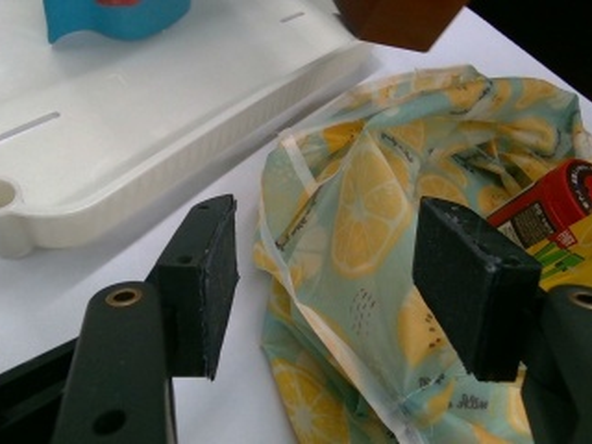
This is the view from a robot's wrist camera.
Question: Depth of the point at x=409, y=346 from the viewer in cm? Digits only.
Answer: 12.7

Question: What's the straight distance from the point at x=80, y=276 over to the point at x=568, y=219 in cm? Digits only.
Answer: 24.7

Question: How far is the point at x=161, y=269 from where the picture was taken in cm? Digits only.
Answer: 7.3

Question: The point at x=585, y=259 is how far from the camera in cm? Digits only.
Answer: 16.9

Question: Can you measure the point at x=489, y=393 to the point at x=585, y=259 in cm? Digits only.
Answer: 7.9

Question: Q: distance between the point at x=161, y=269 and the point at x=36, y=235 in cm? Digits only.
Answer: 11.3

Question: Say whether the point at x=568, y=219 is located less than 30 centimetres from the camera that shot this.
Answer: Yes

